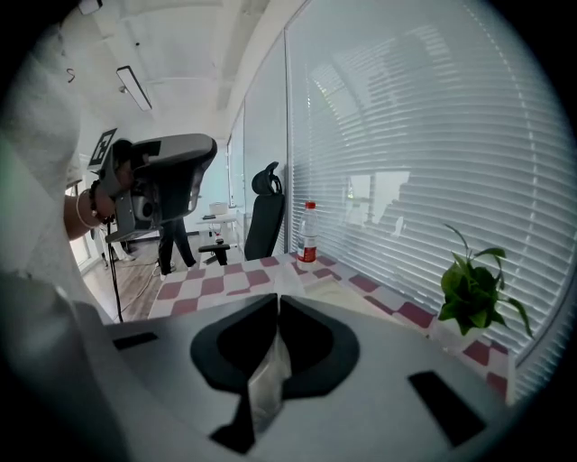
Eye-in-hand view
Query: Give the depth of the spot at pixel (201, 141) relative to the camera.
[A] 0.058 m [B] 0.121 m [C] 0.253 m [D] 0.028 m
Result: B
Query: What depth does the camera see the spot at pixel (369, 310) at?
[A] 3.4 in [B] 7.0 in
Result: B
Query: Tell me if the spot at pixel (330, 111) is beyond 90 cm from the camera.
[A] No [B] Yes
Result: A
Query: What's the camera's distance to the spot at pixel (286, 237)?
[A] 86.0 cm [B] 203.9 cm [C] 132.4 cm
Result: A
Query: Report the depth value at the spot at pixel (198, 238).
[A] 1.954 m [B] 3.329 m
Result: B
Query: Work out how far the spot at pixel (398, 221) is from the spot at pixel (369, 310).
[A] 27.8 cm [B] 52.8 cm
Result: A
